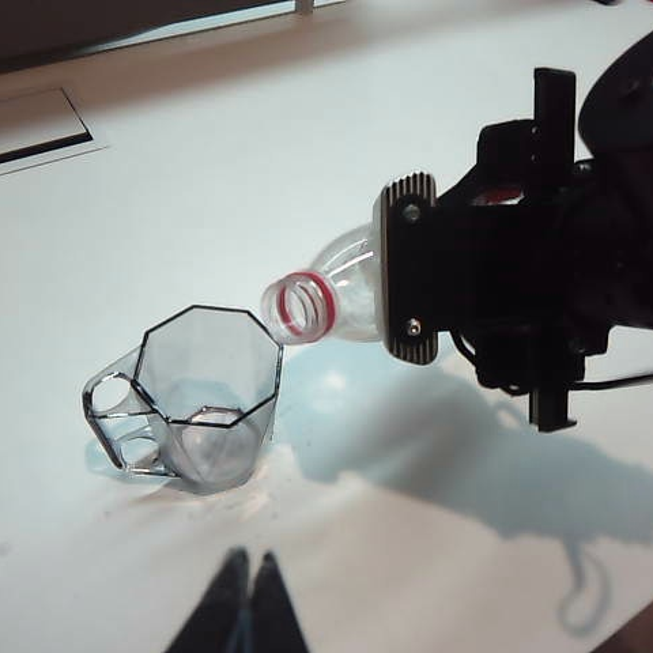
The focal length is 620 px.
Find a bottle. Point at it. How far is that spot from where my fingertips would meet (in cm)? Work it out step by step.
Where the fingertips would meet: pixel (253, 575), depth ≈ 9.5 cm
Bottle: pixel (331, 298), depth ≈ 26.9 cm
Ahead = object depth − fingertip depth = 26.9 − 9.5 = 17.4 cm
Right of the fingertips ≈ 1.7 cm
Down from the fingertips ≈ -5.1 cm
Distance = √(ahead² + right² + down²) = √(17.4² + 1.7² + (-5.1)²) = 18.2 cm
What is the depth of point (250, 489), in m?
0.399
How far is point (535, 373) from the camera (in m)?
0.295
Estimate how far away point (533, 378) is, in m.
0.297
